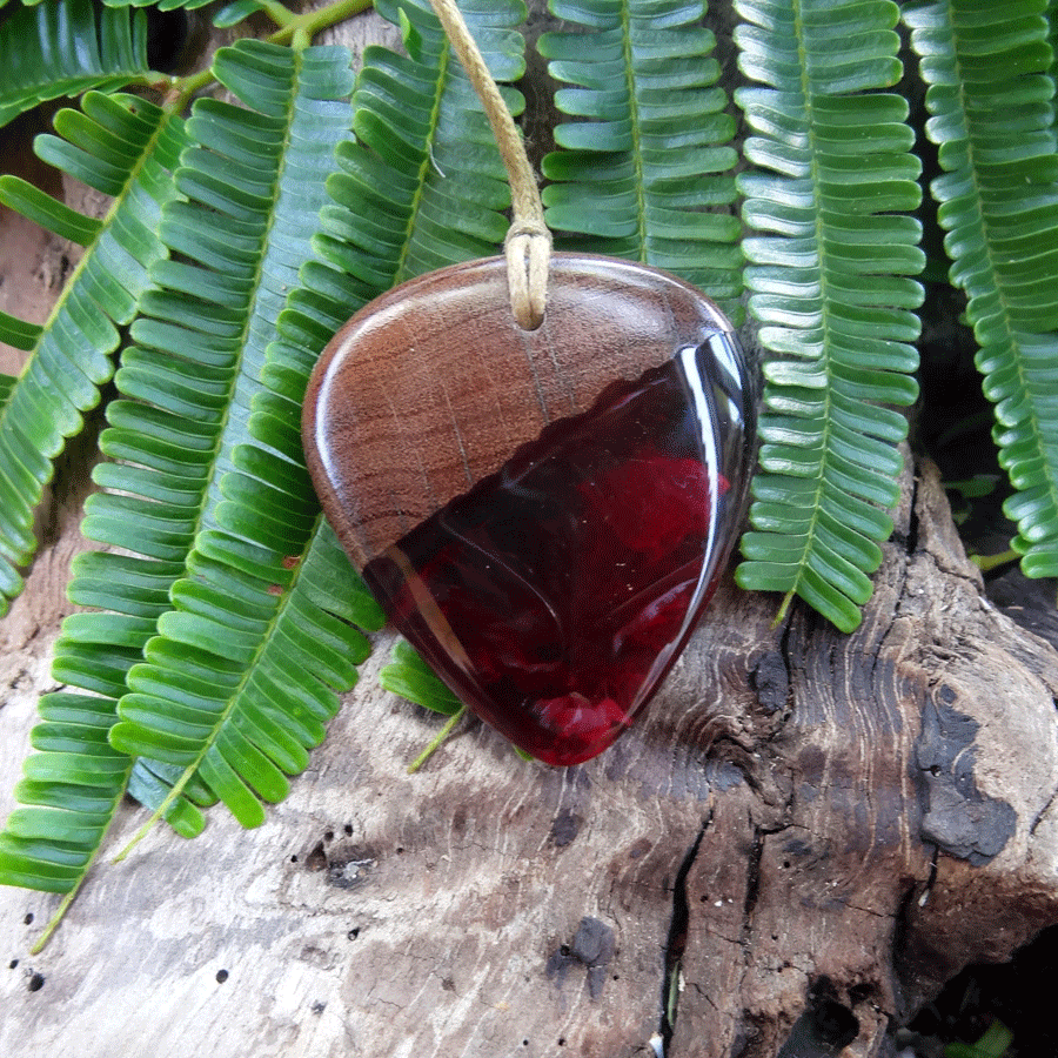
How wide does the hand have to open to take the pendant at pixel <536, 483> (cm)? 3.8 cm
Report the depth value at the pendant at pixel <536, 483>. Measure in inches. 4.5 in
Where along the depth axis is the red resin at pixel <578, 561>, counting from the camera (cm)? 11.4 cm
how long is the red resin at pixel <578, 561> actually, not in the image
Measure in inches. 1.5 in
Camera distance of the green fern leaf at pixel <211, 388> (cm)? 12.4 cm
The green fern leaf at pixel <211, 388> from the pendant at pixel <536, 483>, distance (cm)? 3.4 cm
